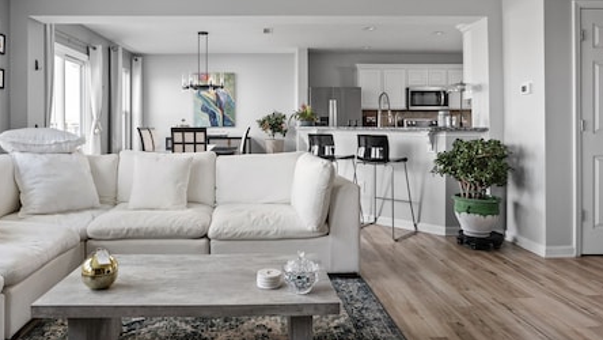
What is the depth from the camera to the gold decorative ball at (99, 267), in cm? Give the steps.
Edges: (99, 249), (99, 290)
Actual span across the line of sight ≈ 17.8 cm
Span in the image = 290 − 249 = 41 px
Focal length ≈ 440 px
Distance = focal length × actual span / span in the image = 440 × 17.8 / 41 = 191.0 cm
